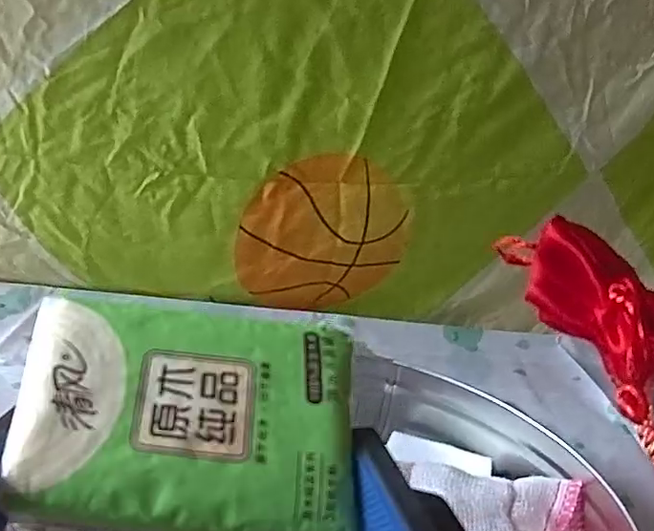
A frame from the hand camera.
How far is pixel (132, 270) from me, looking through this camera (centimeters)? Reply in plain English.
The range from the camera to pixel (132, 270) is 48.5 centimeters.
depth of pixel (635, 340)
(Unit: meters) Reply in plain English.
From where the picture was taken, pixel (635, 340) is about 0.154 meters away.
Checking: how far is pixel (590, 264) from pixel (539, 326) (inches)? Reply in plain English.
The distance separating pixel (590, 264) and pixel (539, 326) is roughly 17.3 inches.
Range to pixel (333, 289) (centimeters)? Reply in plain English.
Relative to the camera, pixel (333, 289) sits at a depth of 51.9 centimeters.
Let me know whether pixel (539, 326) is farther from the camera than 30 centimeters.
Yes
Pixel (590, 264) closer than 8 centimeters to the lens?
No
